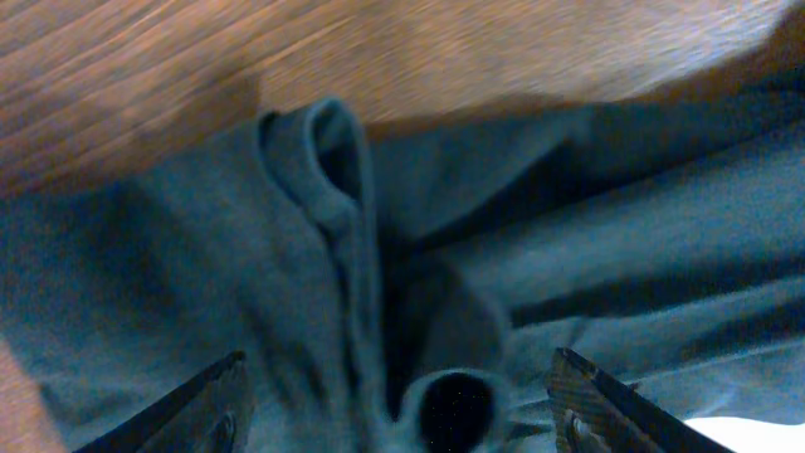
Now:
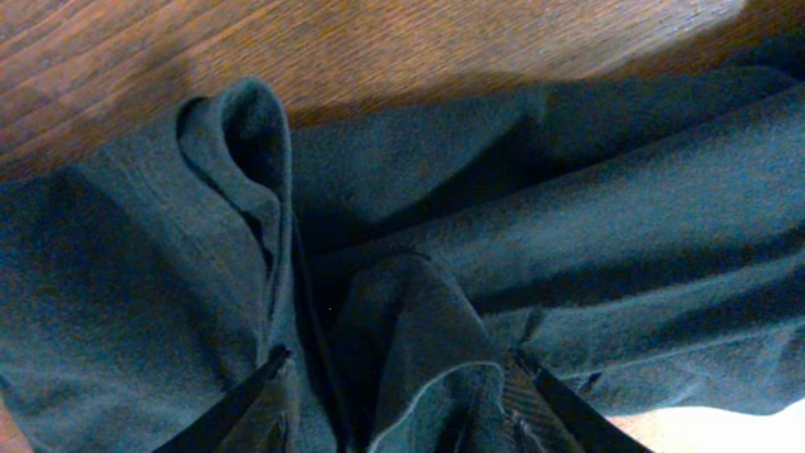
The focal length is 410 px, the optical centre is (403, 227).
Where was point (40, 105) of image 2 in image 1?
[102, 118]
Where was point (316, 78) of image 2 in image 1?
[369, 96]
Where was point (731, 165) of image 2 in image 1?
[767, 183]
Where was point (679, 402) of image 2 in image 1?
[712, 412]
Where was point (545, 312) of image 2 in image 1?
[589, 322]
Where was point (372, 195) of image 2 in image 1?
[423, 209]
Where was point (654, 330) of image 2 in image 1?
[692, 340]
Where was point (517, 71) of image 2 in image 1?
[558, 92]
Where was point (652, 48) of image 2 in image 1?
[684, 73]
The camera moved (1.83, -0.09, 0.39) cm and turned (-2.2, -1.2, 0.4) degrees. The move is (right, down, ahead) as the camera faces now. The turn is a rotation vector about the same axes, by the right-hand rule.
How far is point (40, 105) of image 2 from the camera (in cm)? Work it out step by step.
In image 1: (102, 118)
Lens distortion: small
With the camera's turn undone = (102, 118) rotated by (2.2, 1.2, -0.4) degrees = (111, 105)
Parallax in x = 111 - 40 = 71 px
Pixels from centre = 111 - 403 = -292 px
Depth = (focal length · move right - pixels from centre · move ahead) / parallax = (410 · 1.83 - (-292) · 0.39) / 71 = (750.3 - (-113.88)) / 71 = 864.18 / 71 = 12.2 cm
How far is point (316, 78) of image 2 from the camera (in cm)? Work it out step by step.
In image 1: (369, 96)
Lens distortion: small
With the camera's turn undone = (369, 96) rotated by (2.2, 1.2, -0.4) degrees = (376, 79)
Parallax in x = 376 - 316 = 60 px
Pixels from centre = 376 - 403 = -27 px
Depth = (focal length · move right - pixels from centre · move ahead) / parallax = (410 · 1.83 - (-27) · 0.39) / 60 = (750.3 - (-10.53)) / 60 = 760.83 / 60 = 12.7 cm
